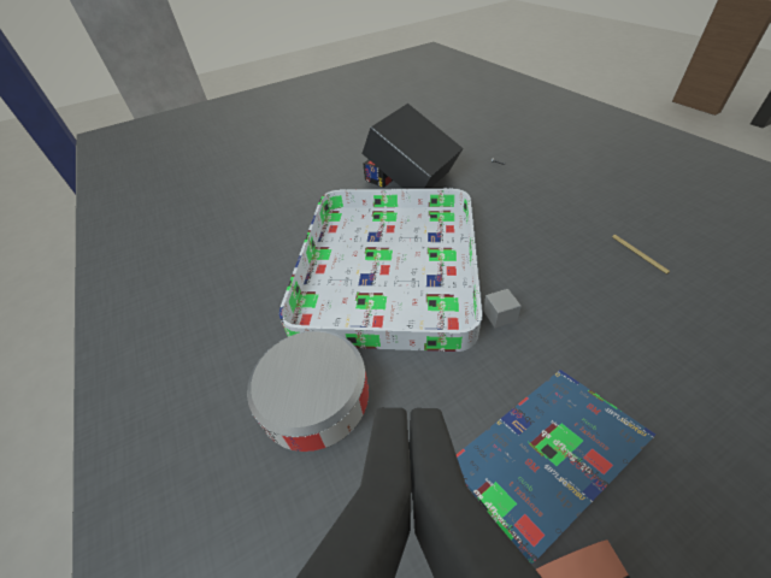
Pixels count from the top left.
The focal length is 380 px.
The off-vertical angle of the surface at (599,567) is 78°.
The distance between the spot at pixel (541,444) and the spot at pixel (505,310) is 106 mm.
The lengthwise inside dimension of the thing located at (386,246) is 199 mm.
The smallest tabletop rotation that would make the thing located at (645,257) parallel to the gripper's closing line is 63°.
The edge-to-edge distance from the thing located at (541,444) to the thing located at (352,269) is 58 mm.
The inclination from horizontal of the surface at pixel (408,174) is 90°.
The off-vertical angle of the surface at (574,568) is 72°.
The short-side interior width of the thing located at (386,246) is 166 mm.
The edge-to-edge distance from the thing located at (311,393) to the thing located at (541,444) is 67 mm.
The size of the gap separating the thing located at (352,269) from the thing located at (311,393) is 6 mm.
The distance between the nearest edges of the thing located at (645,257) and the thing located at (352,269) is 145 mm.
